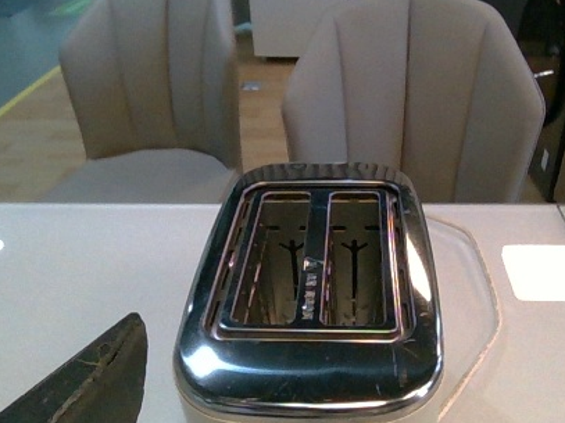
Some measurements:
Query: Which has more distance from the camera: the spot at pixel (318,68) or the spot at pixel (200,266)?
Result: spot at pixel (318,68)
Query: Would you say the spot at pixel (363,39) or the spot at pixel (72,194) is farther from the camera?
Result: spot at pixel (72,194)
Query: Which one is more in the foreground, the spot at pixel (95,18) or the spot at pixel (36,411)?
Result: spot at pixel (36,411)
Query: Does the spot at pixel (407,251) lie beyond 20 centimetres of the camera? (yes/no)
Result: Yes
